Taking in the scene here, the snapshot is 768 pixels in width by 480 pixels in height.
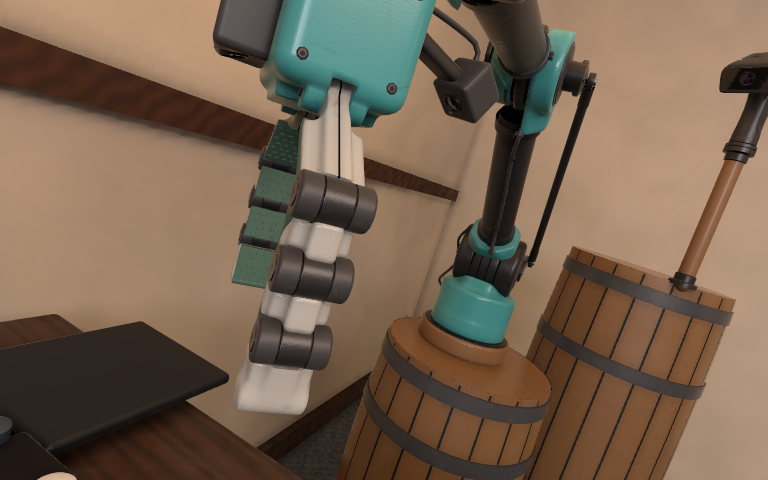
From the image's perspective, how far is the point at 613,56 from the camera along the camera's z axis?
2.119 m

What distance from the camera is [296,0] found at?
14.6 cm

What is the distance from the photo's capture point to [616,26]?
6.930ft

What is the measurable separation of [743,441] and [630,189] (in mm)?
1208

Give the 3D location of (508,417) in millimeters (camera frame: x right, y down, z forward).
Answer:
(223, 318, 788)

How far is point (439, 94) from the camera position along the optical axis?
0.236 meters

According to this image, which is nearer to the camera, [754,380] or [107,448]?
[107,448]

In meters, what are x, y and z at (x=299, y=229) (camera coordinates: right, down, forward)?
(-0.026, -0.003, 0.134)

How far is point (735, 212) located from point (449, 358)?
5.897 ft

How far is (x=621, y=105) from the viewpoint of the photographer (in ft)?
6.916

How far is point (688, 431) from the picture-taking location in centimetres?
201.6

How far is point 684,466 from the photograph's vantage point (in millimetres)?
2024

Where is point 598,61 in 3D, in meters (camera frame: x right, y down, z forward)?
(1.046, -0.870, 2.146)

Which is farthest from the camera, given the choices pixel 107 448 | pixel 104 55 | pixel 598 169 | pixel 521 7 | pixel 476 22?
pixel 598 169

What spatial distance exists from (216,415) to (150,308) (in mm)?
458

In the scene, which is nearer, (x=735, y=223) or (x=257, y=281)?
(x=257, y=281)

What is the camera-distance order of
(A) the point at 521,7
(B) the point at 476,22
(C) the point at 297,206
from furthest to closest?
(B) the point at 476,22 → (A) the point at 521,7 → (C) the point at 297,206

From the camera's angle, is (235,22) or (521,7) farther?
(521,7)

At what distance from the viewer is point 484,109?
0.232 meters

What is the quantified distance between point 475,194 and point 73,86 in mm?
2027

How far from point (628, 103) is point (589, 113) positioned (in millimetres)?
171

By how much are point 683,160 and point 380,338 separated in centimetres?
163.3

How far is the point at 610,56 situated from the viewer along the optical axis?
83.64 inches
